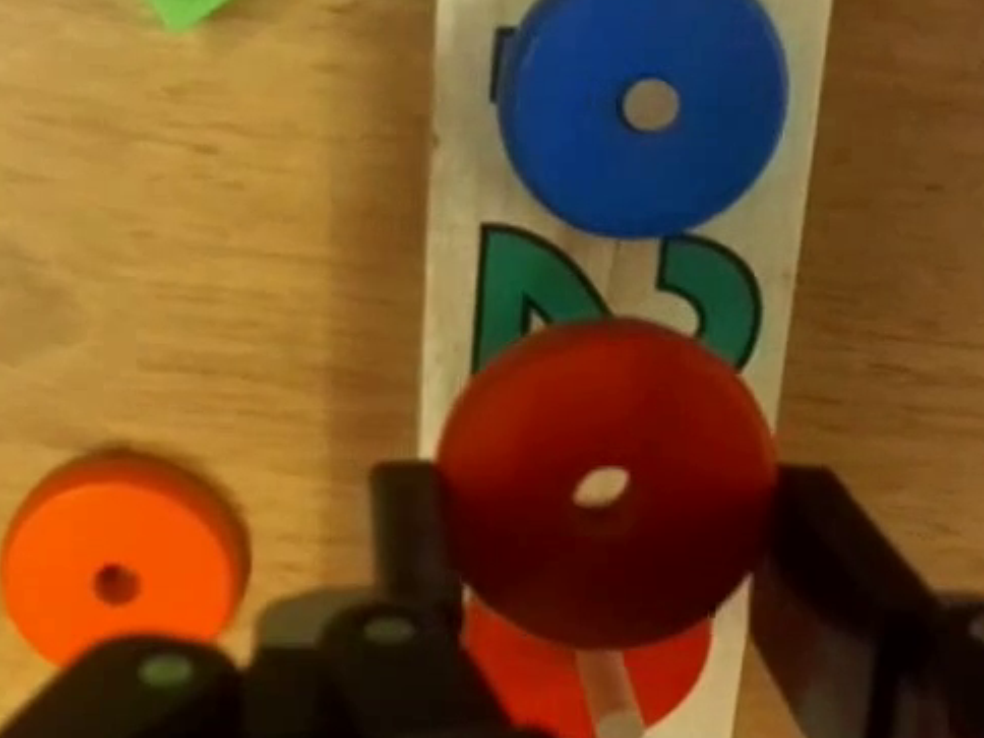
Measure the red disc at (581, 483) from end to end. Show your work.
True size ≈ 3.5 cm
Edge pixels: (444, 483), (771, 483)
Apparent size = 771 - 444 = 327 px
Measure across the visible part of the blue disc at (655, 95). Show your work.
True size ≈ 3.8 cm
Edge pixels: (499, 95), (787, 95)
Apparent size = 787 - 499 = 288 px
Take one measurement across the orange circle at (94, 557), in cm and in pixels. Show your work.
True size ≈ 3.8 cm
Edge pixels: (0, 572), (241, 534)
Apparent size = √((241 - 0)² + (572 - 534)²) = 244 px
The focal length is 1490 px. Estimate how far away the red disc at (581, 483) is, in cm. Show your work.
Distance from the camera = focal length × true size / apparent size = 1490 × 3.5 / 327 = 15.9 cm
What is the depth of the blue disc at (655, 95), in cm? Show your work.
Distance from the camera = focal length × true size / apparent size = 1490 × 3.8 / 288 = 19.7 cm
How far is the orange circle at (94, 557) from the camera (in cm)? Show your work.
Distance from the camera = focal length × true size / apparent size = 1490 × 3.8 / 244 = 23.2 cm
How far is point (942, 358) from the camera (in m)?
0.235
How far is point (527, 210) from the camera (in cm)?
21.7
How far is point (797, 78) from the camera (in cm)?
21.0
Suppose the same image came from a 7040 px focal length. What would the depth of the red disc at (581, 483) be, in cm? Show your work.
Distance from the camera = focal length × true size / apparent size = 7040 × 3.5 / 327 = 75.4 cm
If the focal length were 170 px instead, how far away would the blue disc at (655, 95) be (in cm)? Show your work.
Distance from the camera = focal length × true size / apparent size = 170 × 3.8 / 288 = 2.2 cm
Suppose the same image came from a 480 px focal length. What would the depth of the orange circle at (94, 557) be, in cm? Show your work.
Distance from the camera = focal length × true size / apparent size = 480 × 3.8 / 244 = 7.5 cm
